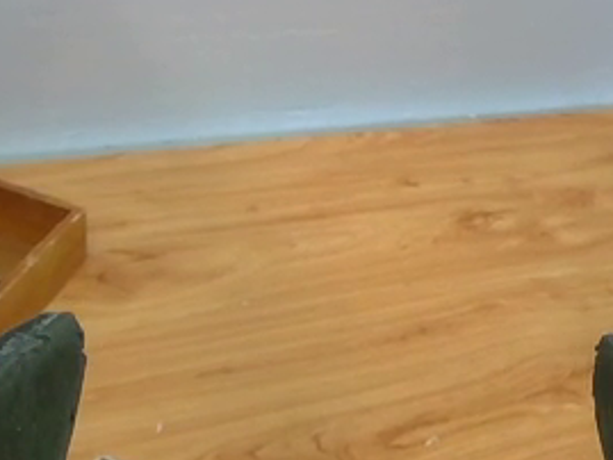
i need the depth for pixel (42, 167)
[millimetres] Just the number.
720

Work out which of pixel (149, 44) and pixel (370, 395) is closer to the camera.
pixel (370, 395)

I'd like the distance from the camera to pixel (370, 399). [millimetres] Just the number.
568

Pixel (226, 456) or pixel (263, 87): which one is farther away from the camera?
pixel (263, 87)

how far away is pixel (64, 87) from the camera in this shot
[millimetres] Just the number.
738

